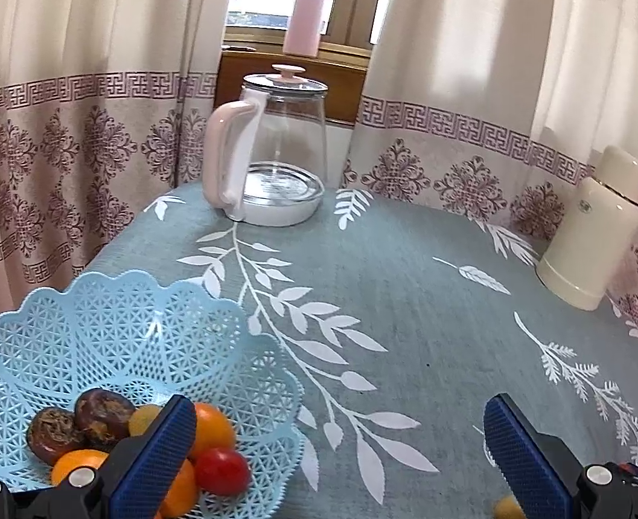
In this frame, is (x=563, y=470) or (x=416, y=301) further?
(x=416, y=301)

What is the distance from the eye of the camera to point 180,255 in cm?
38.8

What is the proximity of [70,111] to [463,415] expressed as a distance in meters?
0.787

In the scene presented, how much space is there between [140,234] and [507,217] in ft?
2.118

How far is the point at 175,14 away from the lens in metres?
0.513

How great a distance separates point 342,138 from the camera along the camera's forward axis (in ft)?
2.221

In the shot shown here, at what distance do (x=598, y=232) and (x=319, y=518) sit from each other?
50.9 cm

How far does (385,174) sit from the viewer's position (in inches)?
26.58

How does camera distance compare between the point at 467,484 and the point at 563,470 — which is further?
the point at 467,484

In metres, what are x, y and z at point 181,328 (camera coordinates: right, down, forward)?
(-0.105, 0.050, 0.266)

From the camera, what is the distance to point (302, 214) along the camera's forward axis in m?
0.523

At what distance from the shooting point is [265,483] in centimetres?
17.2

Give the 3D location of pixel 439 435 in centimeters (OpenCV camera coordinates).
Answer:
(9.3, 13.5, 25.3)

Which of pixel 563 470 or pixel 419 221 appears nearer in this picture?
pixel 563 470

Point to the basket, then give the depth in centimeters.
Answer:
[39,324], 21.0 centimeters

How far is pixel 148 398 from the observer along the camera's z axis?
0.233 m

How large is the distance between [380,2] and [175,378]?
2.647 feet

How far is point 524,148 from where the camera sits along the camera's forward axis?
602 mm
